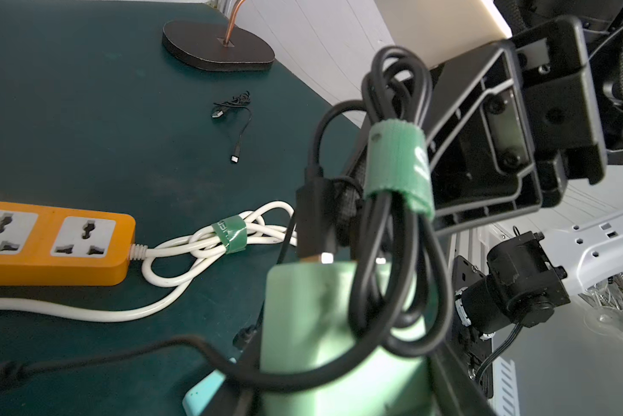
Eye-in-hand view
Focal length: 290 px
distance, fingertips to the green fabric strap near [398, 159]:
6.0 cm.
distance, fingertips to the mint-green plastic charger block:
2.6 cm.
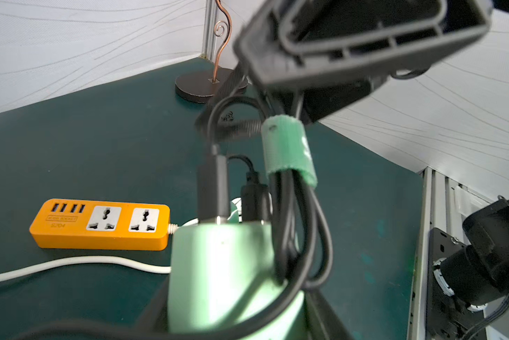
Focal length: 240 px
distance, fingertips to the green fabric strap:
5.8 cm.
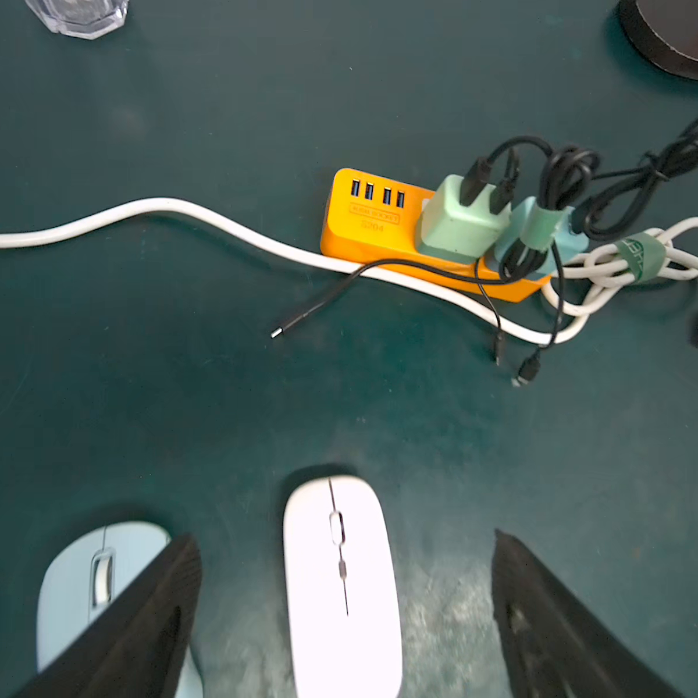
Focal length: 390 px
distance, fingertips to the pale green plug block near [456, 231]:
17.8 cm.
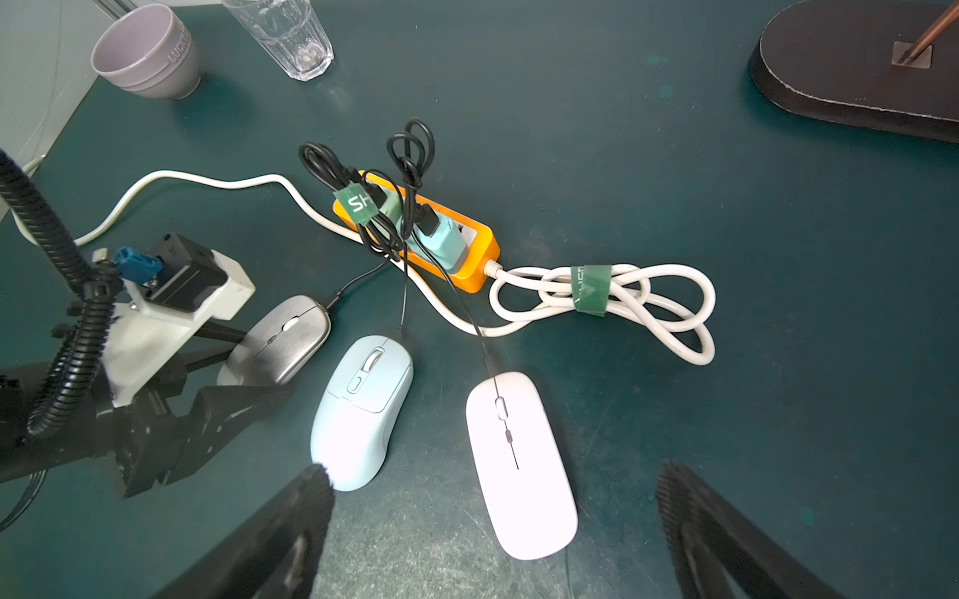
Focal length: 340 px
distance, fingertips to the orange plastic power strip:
19.3 cm.
